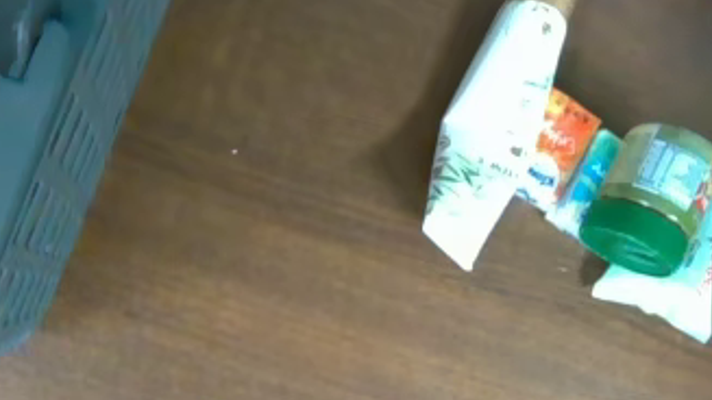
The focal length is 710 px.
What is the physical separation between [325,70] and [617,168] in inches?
8.12

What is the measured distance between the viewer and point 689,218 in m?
0.43

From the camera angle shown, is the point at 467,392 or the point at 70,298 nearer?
the point at 70,298

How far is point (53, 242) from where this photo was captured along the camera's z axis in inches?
14.09

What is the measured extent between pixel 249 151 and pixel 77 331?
157mm

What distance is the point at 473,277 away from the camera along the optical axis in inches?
19.28

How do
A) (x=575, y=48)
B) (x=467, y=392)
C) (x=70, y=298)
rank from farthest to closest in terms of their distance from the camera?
(x=575, y=48) → (x=467, y=392) → (x=70, y=298)

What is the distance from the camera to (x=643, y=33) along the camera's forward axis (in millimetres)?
546

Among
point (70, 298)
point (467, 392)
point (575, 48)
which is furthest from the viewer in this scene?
point (575, 48)

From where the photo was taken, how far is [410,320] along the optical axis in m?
0.48

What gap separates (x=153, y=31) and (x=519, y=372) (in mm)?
330

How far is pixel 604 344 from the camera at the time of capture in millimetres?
498

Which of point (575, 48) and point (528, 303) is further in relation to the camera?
point (575, 48)

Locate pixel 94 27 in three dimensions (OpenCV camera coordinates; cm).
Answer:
(-7.5, -4.9, 20.7)

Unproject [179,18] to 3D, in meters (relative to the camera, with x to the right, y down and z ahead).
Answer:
(-0.118, -0.122, 0.485)

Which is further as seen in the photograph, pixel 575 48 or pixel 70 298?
pixel 575 48

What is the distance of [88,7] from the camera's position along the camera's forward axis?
0.682 feet

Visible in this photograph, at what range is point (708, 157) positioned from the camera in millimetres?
437

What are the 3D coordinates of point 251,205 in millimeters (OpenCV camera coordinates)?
(-69, 4, 472)

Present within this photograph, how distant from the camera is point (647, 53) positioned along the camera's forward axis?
0.54 m

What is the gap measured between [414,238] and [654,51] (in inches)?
9.68

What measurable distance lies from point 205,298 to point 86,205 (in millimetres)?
94

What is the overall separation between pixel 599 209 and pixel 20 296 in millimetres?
329
